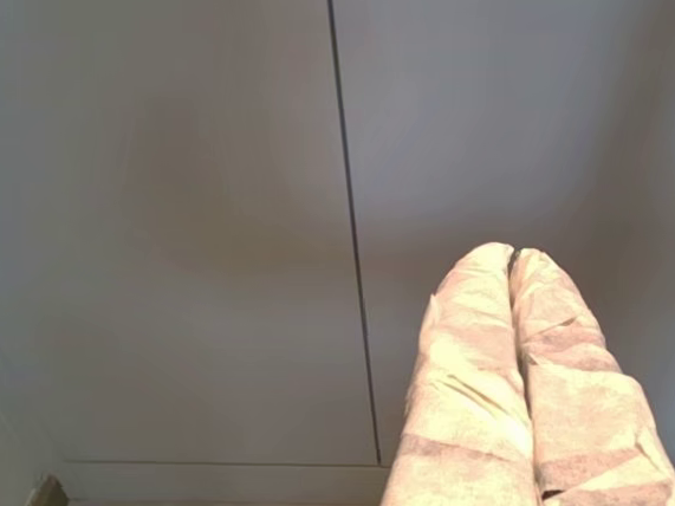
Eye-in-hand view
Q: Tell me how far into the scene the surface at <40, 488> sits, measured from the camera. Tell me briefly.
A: Maybe 1123 mm.
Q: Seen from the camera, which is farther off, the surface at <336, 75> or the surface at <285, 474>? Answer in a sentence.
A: The surface at <285, 474> is further.
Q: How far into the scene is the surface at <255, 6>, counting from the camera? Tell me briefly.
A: Approximately 652 mm.
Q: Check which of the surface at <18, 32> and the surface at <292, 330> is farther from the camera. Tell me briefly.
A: The surface at <292, 330>, by depth.
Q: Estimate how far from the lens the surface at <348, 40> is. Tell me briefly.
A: About 664 mm from the camera.
